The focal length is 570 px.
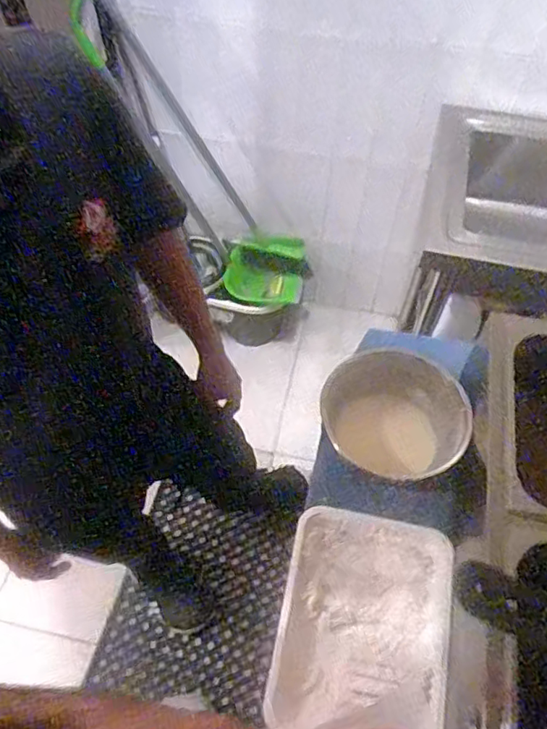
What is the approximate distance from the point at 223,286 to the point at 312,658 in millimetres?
1253

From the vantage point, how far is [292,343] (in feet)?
6.521

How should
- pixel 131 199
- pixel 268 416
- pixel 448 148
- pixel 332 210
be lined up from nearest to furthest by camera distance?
pixel 131 199, pixel 448 148, pixel 332 210, pixel 268 416

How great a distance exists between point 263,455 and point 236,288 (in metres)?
0.537

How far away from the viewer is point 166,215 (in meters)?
0.704

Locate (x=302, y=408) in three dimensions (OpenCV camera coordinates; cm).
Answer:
(10.1, 15.7, 203.0)

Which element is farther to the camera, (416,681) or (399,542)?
(399,542)

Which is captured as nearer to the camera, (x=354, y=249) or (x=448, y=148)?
(x=448, y=148)

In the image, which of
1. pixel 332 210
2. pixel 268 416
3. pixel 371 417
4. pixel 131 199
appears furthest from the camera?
pixel 268 416

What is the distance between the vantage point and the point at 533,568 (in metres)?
0.601

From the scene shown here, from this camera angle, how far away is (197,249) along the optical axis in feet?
6.194

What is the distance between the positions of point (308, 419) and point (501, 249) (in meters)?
0.851

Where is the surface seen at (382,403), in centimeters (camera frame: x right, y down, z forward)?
(15.9, 5.7, 83.9)

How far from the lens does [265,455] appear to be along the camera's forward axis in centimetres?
172.1

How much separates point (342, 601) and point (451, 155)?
125.8cm

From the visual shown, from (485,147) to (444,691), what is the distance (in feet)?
4.304

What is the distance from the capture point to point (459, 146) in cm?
151.8

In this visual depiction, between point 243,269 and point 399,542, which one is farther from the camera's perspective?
point 243,269

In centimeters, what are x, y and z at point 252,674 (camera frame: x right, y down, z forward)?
(-2.2, 32.5, 60.1)

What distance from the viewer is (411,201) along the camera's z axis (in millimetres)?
1730

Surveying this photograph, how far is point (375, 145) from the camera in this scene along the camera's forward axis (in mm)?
1621

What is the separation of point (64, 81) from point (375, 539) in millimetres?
613

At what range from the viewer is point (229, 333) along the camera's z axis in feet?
6.431
